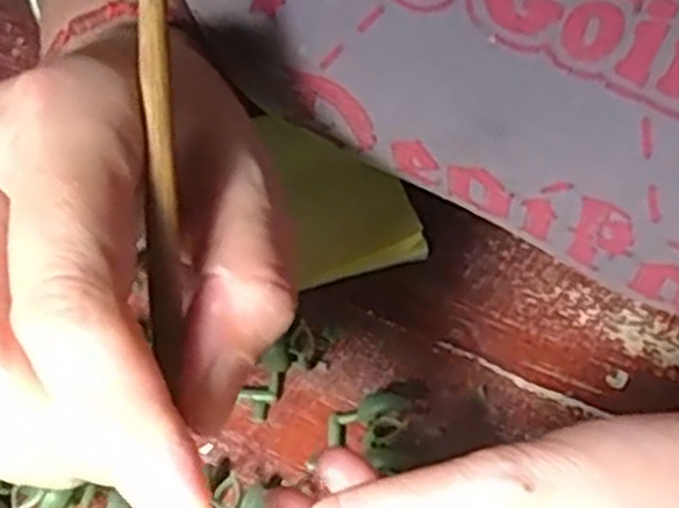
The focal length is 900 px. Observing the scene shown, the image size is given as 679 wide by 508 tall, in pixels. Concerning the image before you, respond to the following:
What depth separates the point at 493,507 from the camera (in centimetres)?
16.2

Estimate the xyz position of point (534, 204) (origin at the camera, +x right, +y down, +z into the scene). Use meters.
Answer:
(0.046, -0.012, 0.215)

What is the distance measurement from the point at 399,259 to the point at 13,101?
0.162 meters

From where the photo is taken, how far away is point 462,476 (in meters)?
0.166

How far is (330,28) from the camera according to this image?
0.219 meters

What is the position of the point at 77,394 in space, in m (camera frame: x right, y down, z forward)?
(-0.046, 0.025, 0.157)

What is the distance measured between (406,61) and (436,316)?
11.0 cm

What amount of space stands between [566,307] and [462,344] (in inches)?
1.49

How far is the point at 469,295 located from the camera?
0.306 m

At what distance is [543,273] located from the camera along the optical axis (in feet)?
1.009

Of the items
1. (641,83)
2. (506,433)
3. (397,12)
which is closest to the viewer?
(641,83)

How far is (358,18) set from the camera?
8.48 inches

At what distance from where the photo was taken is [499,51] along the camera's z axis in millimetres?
205

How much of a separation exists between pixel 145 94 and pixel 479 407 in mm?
155

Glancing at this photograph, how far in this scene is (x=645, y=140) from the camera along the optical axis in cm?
19.2

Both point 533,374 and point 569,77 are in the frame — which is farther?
point 533,374

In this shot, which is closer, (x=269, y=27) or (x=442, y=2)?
(x=442, y=2)

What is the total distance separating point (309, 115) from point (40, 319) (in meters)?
0.109

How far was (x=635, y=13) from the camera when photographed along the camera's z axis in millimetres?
188

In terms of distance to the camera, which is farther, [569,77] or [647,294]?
[647,294]

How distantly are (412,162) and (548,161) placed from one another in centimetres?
3.9

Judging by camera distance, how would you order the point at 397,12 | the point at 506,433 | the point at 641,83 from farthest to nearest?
the point at 506,433, the point at 397,12, the point at 641,83

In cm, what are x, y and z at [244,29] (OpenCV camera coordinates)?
(-2.4, -5.6, 23.2)
